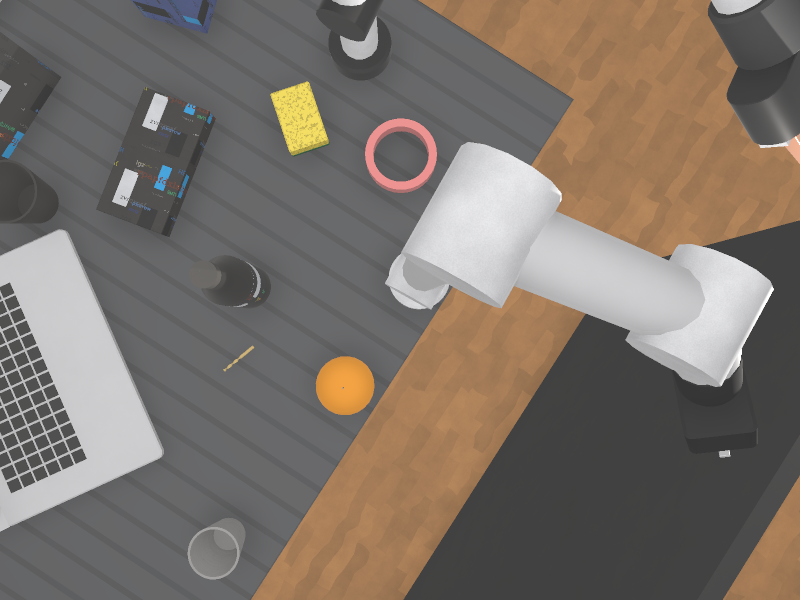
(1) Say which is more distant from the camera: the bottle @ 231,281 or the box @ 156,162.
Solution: box
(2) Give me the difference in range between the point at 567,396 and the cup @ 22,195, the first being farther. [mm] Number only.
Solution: 495
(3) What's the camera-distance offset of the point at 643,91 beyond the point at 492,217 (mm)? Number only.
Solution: 1439
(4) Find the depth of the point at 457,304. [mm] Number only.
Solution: 1778
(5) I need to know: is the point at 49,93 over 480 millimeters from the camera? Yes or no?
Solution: yes
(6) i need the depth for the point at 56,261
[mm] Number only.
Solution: 974
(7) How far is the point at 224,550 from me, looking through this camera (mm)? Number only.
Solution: 964
